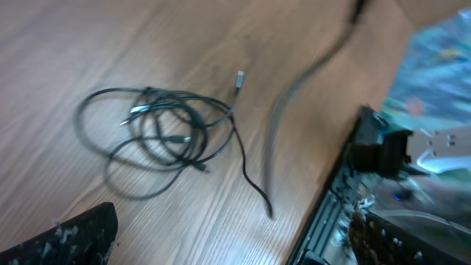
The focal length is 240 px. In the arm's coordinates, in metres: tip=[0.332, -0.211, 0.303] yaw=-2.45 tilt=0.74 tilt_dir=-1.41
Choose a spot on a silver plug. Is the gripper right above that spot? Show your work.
Silver plug: at (239, 77)
Where the gripper would land: (150, 183)
Error right in the image ≈ 0.152 m
Error up in the image ≈ 0.204 m
Image right, in the arm's axes = (cos(yaw), sin(yaw)) = (cos(-2.45), sin(-2.45)) = (-0.770, -0.638)
Image up, in the arm's axes = (-sin(yaw), cos(yaw)) = (0.638, -0.770)
Move = error right * image right + error up * image up = 0.152 * (-0.770, -0.638) + 0.204 * (0.638, -0.770) = (0.013, -0.254) m
Goal = tip + move = (0.332, -0.211) + (0.013, -0.254) = (0.345, -0.465) m
Length of the move = sqrt(0.013^2 + (-0.254)^2) = 0.254 m
Lined up (within 0.02 m)? 0.254 >= 0.02, so no
